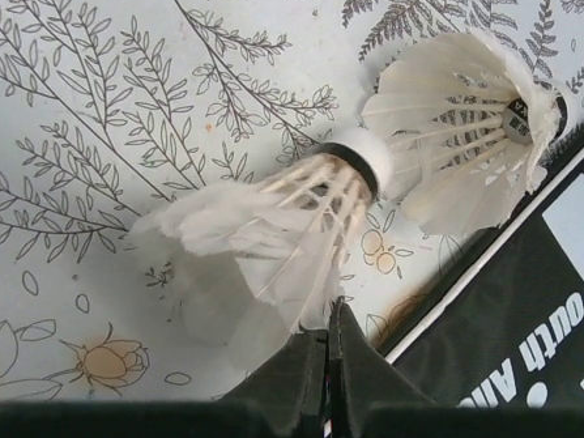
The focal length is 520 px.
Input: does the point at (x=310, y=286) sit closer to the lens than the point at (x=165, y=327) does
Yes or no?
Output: yes
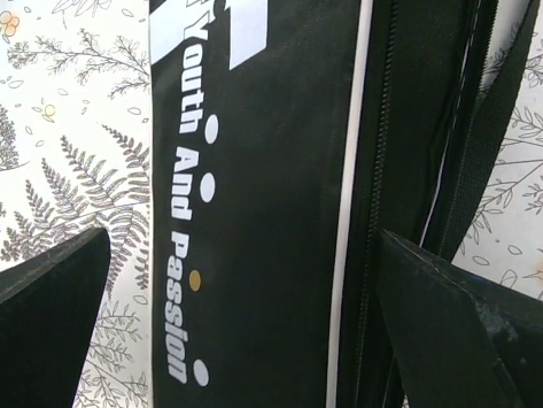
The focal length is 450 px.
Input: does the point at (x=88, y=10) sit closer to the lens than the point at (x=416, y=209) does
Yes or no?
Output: no
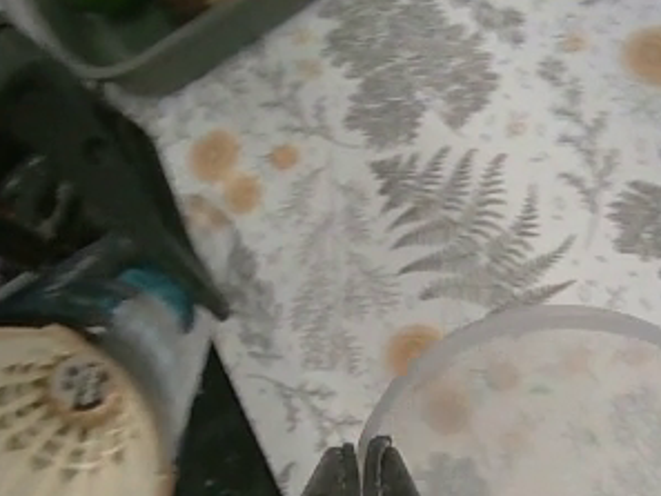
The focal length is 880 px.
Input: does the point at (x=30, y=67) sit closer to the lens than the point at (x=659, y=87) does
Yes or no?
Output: yes
